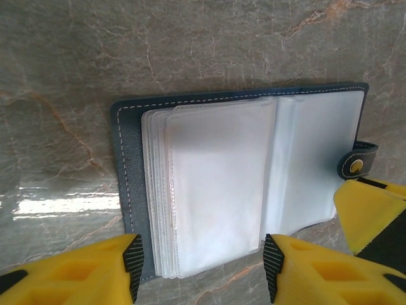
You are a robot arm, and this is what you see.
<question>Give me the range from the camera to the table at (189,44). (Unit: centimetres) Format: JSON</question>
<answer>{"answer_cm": 10.9}</answer>
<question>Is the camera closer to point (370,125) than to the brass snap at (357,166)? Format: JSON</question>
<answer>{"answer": false}</answer>
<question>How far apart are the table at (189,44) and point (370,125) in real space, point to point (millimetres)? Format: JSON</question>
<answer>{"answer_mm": 153}</answer>
